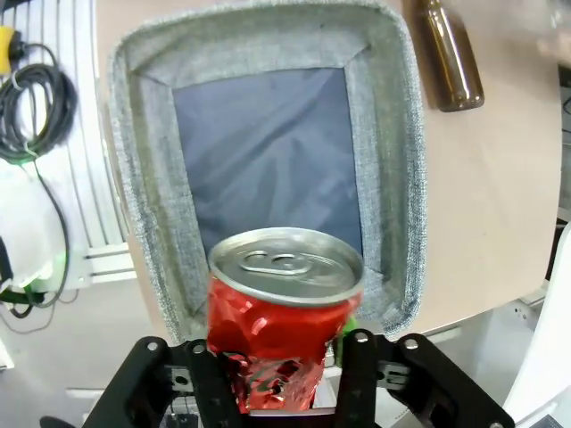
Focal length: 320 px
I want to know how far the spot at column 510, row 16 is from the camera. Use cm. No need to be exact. 29 centimetres.
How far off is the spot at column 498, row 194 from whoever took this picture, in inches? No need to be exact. 14 inches.
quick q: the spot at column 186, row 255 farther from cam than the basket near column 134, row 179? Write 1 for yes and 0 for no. 1
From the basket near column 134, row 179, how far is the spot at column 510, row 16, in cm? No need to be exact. 48 centimetres.
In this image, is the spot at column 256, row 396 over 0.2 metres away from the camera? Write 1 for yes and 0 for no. 0
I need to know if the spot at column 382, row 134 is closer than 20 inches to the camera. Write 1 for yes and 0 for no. 1
